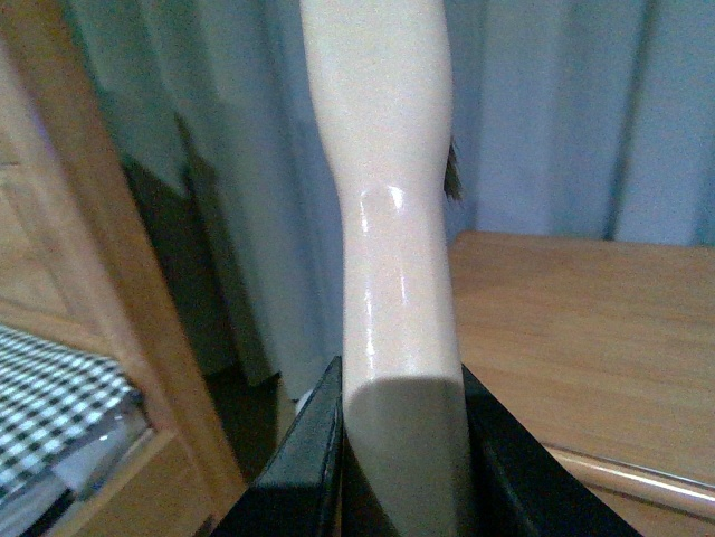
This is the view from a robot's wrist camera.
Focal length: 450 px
Operator: Tell me how far into the scene the spot at pixel (78, 361) sits, measured from the camera. In centimetres, please. Leave out the unit.
Robot: 51.3
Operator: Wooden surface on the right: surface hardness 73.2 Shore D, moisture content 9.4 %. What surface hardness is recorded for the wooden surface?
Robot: 73.2 Shore D
Operator: Please verify whether the lens is less than 5 centimeters from the beige handle at pixel (385, 224).
Robot: No.
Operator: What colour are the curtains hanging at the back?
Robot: Pale blue
Operator: Are the camera and the spot at pixel (304, 479) more than 3 centimeters apart?
Robot: Yes.
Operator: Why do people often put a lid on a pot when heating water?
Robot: A lid keeps the heat in, so the water boils sooner.
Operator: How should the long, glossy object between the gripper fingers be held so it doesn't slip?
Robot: Firmly, with even pressure on both sides
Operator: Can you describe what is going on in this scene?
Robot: A long, smooth, pale object rises in front of the camera from between two dark gripper fingers. Behind it are a wooden surface and hanging curtains. On the left there is a wooden frame with a checked cloth.
Operator: Range to the spot at pixel (644, 113) (centimetres)? Leave out the unit.
Robot: 58.0
